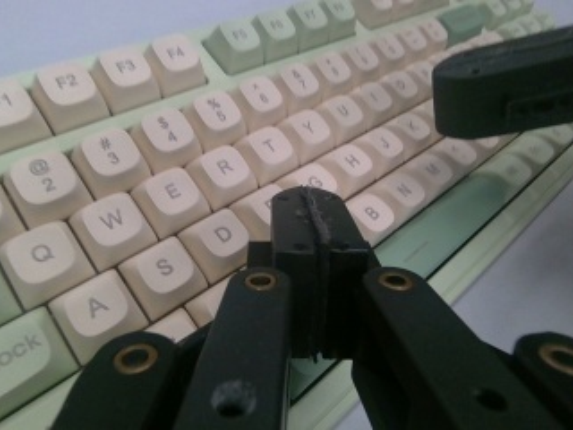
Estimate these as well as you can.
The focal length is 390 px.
Is the surface at <11, 149> in excess of 0.17 meters from the lens? Yes or no?

No.

Given 0.2 meters, is the surface at <197, 316> nearer the camera than that? Yes or no?

Yes.

what is distance of the surface at <391, 169> to the camera
(Unit: metres) Number only.

0.152

What distance separates the surface at <49, 393> from the camera (metres)? Number only.

0.082

Quick one: depth of the surface at <222, 137> (metres)? Number only.

0.128

Relative to the camera, is the surface at <88, 38> farther off than the surface at <260, 404>? Yes or no?

Yes.

